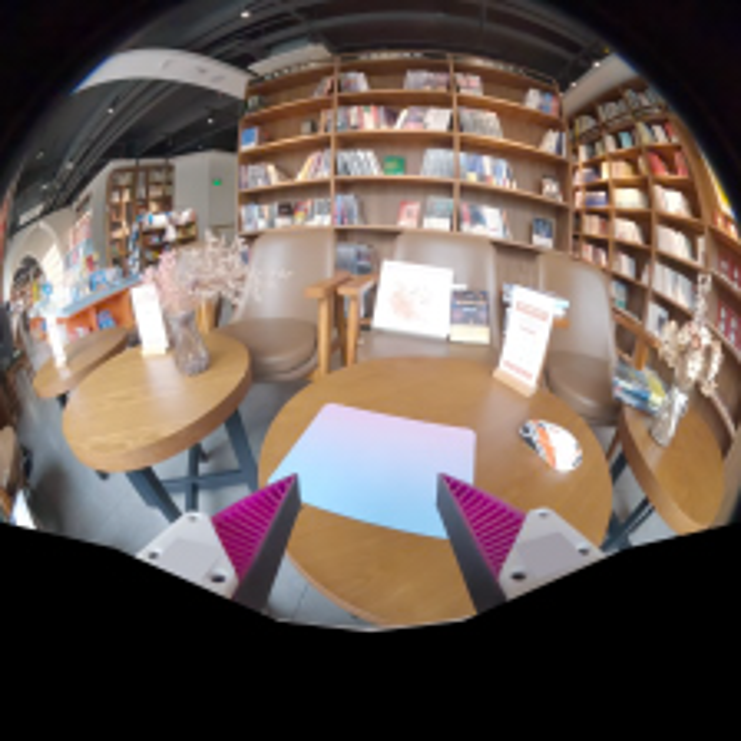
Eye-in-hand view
Which half of the photo should I crop off to remove the white sign, left or right?
Right
If a printed copy of the photo were rotated by 180 degrees twice, where would the white sign be, right or left?
Right
